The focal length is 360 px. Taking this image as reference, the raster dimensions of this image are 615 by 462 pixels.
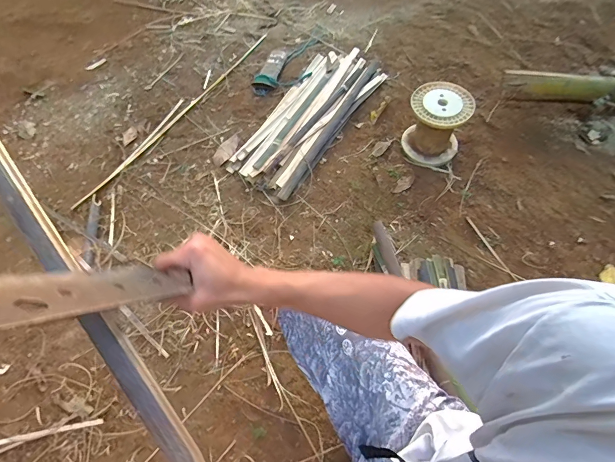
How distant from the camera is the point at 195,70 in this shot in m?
1.613

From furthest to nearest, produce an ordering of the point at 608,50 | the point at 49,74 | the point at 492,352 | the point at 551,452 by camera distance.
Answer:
the point at 608,50
the point at 49,74
the point at 492,352
the point at 551,452

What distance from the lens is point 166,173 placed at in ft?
4.164

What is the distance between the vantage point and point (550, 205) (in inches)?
46.90

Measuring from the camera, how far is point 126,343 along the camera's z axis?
319 mm

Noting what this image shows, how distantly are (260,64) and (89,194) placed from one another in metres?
0.896

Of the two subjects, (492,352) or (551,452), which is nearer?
(551,452)

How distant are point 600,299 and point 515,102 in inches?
57.08

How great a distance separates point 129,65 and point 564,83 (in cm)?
178.0

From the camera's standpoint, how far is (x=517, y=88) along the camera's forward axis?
4.547ft

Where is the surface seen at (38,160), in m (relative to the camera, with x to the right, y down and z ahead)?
(-0.961, -0.253, 1.298)

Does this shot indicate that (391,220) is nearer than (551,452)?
No

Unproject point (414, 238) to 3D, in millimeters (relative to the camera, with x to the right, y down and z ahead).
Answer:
(326, 22, 1107)

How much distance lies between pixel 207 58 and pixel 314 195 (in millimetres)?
935

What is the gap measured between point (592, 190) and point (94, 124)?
1829 mm

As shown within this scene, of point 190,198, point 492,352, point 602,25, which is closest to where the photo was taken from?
point 492,352

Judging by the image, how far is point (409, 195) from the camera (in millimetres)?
1217

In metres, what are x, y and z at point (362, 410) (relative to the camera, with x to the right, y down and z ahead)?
(0.087, 0.286, 0.580)

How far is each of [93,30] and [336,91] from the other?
1295mm

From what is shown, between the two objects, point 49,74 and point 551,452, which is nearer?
point 551,452

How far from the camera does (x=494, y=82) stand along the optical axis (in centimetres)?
149.3

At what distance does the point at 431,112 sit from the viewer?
1172 mm

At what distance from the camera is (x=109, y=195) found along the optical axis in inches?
47.47
